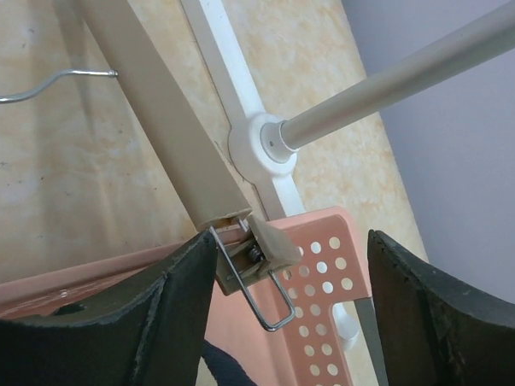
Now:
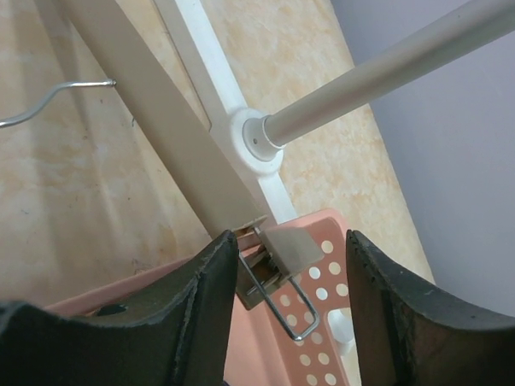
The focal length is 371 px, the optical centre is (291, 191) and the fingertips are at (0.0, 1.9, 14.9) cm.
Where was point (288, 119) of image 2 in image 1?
[302, 125]
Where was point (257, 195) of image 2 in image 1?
[271, 194]
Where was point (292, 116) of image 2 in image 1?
[306, 122]
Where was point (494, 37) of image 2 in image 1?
[493, 55]
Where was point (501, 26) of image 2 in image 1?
[499, 45]
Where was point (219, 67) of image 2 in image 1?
[241, 74]
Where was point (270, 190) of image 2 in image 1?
[283, 190]
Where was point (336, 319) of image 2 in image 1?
[339, 313]
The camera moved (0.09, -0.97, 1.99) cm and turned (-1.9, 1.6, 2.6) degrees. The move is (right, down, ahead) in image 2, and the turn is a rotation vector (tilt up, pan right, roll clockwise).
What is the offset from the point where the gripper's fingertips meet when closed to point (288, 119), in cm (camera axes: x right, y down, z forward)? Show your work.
Same point in image 1: (302, 125)
Lens distortion: small
With the camera's turn undone = (302, 125) rotated by (1.9, -1.6, -2.6) degrees = (288, 112)
Disparity in y = 112 - 119 = -7 px, too small to triangulate
Estimated depth ≈ 25.9 cm
Right of the camera = (x - centre x) × depth / focal length = (288 - 291) × 25.9 / 371 = -0.2 cm
Down from the camera = (y - centre y) × depth / focal length = (119 - 191) × 25.9 / 371 = -5.0 cm
Offset = (right, down, depth) - fingertips = (-0.2, -5.0, 25.9) - (0.0, 1.9, 14.9) = (-0.2, -6.9, 11.0) cm
Would closing now pinch that exact spot? no
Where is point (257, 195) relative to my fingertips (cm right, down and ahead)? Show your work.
Same point in image 1: (271, 194)
Lens distortion: small, but the point shifts too little to triangulate reliably
Estimated depth ≈ 28.8 cm
Right of the camera = (x - centre x) × depth / focal length = (257 - 291) × 28.8 / 371 = -2.6 cm
Down from the camera = (y - centre y) × depth / focal length = (195 - 191) × 28.8 / 371 = 0.3 cm
Offset = (right, down, depth) - fingertips = (-2.6, 0.3, 28.8) - (0.0, 1.9, 14.9) = (-2.6, -1.6, 13.9) cm
Would closing now pinch that exact spot? no
